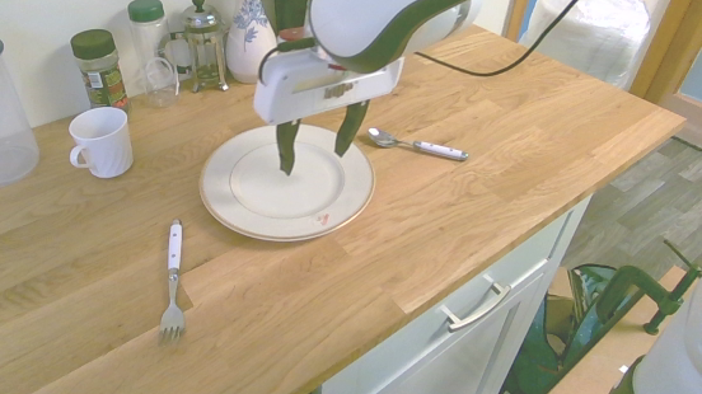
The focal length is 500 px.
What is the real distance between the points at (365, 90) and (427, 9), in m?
0.271
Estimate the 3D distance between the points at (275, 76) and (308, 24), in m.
0.071
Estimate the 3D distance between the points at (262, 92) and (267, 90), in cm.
1.1
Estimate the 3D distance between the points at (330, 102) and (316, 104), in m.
0.021
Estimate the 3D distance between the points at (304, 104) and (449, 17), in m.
0.204
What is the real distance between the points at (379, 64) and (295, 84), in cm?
16.4
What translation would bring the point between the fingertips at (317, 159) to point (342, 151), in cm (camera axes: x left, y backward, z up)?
-3.6, -1.4, 1.0
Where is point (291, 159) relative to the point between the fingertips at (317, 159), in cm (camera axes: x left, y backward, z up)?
3.5, 4.7, 0.2
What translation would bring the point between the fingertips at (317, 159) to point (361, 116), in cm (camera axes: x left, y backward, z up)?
-5.8, 2.1, 5.9
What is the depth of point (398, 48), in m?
0.396
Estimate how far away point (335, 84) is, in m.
0.591
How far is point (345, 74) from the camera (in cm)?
59.4
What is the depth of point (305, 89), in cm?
56.9
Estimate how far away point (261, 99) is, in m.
0.567
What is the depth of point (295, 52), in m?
0.548
